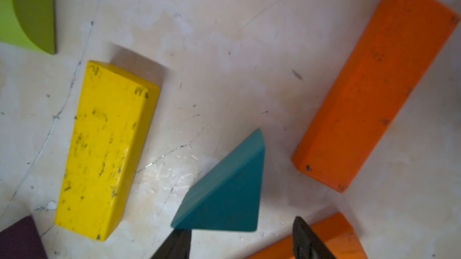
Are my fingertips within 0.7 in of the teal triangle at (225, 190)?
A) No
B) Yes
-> A)
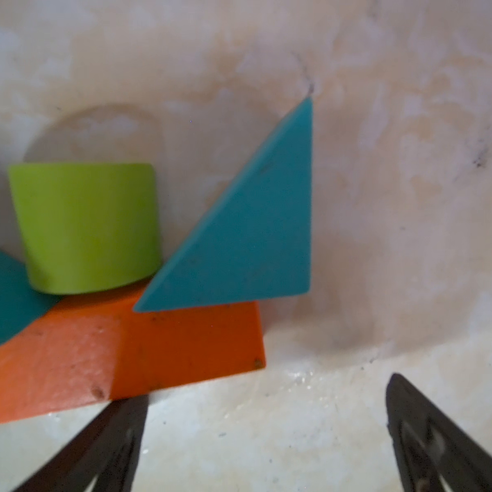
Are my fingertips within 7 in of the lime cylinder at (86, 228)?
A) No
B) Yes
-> B)
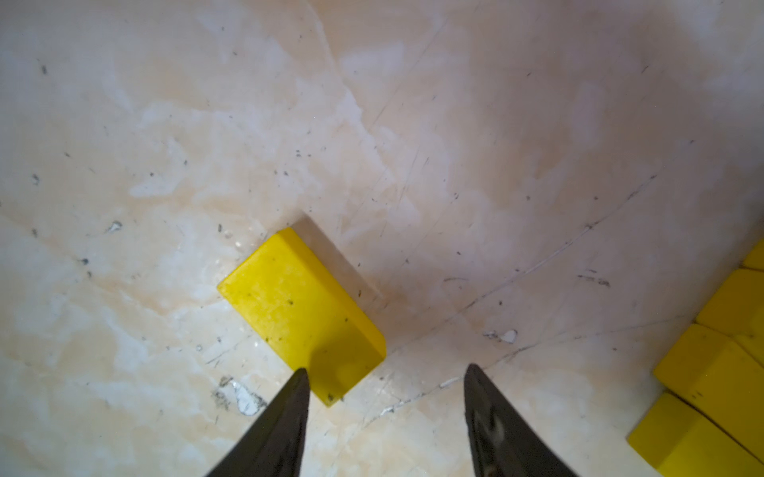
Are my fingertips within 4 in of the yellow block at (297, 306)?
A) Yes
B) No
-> A)
